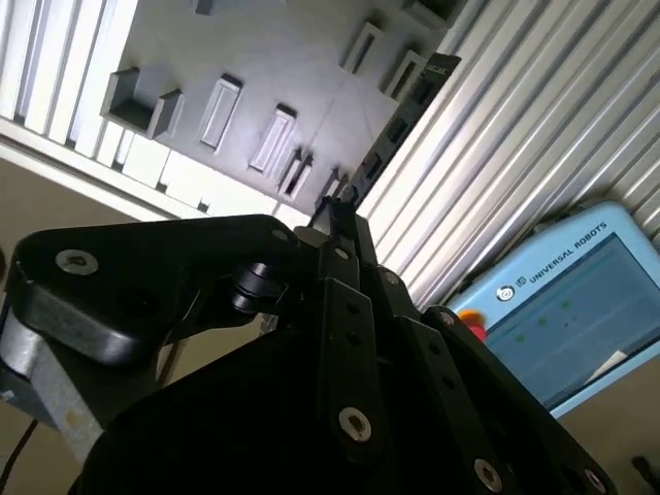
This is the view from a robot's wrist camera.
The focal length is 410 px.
Which of these two is further from the camera: the spot at pixel [594, 281], the spot at pixel [31, 42]?
A. the spot at pixel [594, 281] B. the spot at pixel [31, 42]
Answer: A.
Is the spot at pixel [563, 109] out past 0.8 m from the camera?
A. No B. Yes
Answer: A.
What's the camera-distance offset of the spot at pixel [262, 180] beyond the spot at pixel [105, 407]?
A. 0.292 m B. 0.932 m C. 0.521 m
Answer: A.
Can you tell how far the spot at pixel [538, 99] is from the camera?
A. 0.514 m B. 0.335 m
Answer: B.
Now find how far the spot at pixel [538, 99] is from the spot at pixel [105, 407].
A. 0.824 m B. 0.555 m C. 0.374 m
Answer: C.
